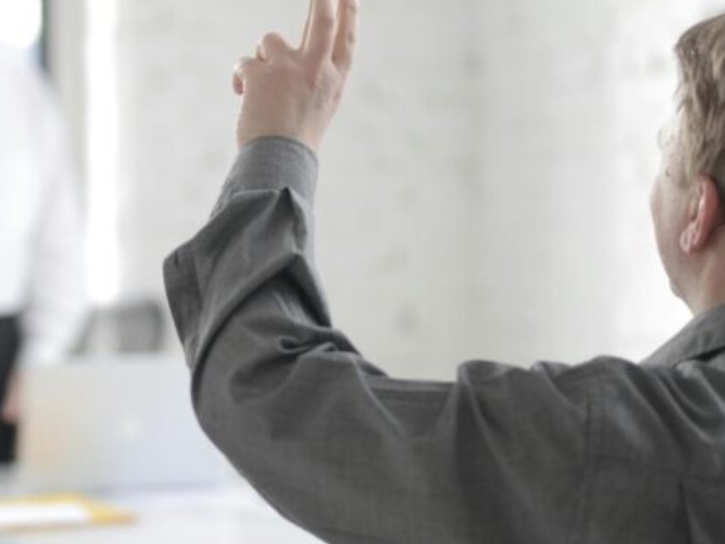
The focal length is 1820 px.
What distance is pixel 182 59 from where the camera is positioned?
5096 millimetres

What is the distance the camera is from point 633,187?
4.55 metres

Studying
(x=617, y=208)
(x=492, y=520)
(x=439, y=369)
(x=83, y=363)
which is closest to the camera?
(x=492, y=520)

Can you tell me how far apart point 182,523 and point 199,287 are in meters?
1.71

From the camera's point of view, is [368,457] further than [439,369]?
No

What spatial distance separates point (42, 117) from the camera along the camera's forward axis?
14.3ft

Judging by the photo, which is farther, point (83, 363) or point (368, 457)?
point (83, 363)

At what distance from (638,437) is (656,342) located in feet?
10.2

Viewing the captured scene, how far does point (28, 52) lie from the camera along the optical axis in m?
5.37

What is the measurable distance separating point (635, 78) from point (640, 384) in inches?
126

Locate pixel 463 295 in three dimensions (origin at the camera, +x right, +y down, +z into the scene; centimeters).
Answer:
(30, 7, 548)

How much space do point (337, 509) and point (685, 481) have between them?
0.26 meters

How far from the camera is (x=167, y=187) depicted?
5.11 metres

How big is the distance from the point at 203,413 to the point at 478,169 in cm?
408

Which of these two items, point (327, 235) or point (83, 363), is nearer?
point (83, 363)

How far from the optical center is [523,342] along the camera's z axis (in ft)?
17.2

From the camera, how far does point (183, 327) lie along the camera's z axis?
1.47 metres

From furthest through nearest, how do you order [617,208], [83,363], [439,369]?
[439,369] → [617,208] → [83,363]

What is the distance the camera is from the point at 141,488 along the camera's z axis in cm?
353

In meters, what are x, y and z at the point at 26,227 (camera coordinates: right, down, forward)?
(-0.80, -0.11, 4.30)

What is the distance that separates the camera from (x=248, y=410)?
54.5 inches

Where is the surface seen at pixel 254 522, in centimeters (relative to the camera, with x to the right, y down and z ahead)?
(-18, 43, 312)

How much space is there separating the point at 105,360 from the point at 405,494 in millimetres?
2188
